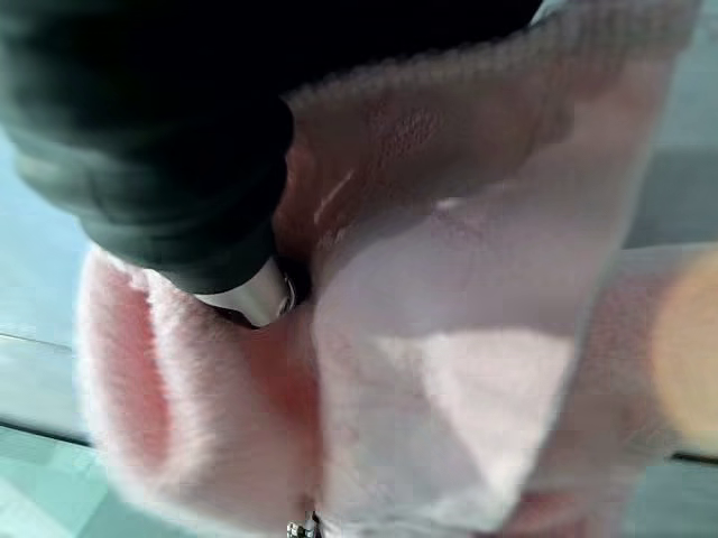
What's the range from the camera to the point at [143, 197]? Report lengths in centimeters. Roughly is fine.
6
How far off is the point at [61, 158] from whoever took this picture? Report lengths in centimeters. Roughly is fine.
8
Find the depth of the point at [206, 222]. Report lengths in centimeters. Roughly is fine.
7
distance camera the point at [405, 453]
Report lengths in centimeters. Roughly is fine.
14
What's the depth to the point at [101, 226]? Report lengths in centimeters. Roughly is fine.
9
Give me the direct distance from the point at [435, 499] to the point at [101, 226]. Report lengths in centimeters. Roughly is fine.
17
